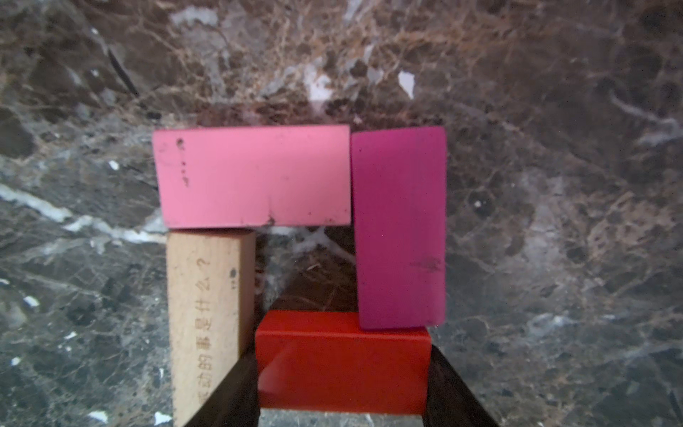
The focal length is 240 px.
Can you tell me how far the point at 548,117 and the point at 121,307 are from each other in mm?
176

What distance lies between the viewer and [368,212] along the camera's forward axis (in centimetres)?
7.5

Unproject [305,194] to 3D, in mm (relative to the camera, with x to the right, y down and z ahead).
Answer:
(-10, -7, 74)

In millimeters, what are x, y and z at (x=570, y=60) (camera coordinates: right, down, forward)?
(78, -50, 80)

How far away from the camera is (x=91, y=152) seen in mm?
88

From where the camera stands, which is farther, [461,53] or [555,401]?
[555,401]

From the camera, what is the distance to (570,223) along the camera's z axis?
0.291ft

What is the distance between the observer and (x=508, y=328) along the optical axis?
0.314ft

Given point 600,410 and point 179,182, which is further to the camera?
point 600,410

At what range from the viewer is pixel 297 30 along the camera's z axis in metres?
0.081

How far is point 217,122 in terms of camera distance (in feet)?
0.281

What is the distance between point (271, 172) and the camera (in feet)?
0.240

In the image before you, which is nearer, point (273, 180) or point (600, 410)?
point (273, 180)

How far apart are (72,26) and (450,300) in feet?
0.537

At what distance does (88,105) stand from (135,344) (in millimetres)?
89

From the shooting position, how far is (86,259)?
0.312 feet

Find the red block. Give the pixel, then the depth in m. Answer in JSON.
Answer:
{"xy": [343, 364], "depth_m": 0.083}

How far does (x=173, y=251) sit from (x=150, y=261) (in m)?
0.026
